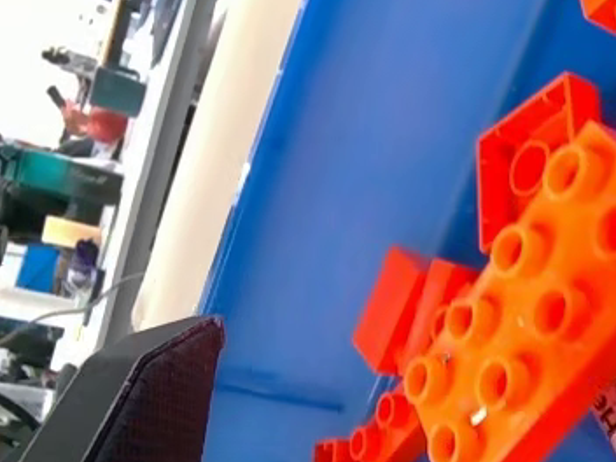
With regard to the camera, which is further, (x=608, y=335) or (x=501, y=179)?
(x=501, y=179)

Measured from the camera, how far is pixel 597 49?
0.568 feet

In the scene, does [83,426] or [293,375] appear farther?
[293,375]

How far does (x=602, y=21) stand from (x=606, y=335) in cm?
8.8

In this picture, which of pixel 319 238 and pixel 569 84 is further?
pixel 319 238

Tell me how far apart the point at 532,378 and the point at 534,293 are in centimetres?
1.4

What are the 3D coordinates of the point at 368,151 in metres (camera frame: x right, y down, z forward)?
(0.018, -0.023, 0.209)

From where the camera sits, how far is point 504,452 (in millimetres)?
107

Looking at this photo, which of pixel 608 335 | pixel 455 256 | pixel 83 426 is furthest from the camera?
pixel 455 256

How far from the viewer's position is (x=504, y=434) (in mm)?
108

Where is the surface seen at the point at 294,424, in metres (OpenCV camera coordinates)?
(-0.004, 0.063, 0.220)

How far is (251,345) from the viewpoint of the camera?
21.6cm

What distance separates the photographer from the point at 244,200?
20.8 centimetres

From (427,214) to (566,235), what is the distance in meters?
0.104

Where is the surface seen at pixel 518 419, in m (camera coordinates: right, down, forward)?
(0.034, 0.030, 0.107)

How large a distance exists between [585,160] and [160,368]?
2.85 inches

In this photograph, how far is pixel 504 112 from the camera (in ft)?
0.670

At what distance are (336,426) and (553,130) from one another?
11.9cm

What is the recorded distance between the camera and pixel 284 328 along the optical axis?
21.6cm

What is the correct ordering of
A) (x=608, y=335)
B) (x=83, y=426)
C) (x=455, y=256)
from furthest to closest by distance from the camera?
(x=455, y=256)
(x=608, y=335)
(x=83, y=426)

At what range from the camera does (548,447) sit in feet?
0.349

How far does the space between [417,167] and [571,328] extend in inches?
4.52

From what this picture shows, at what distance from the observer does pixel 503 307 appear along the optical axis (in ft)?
0.387
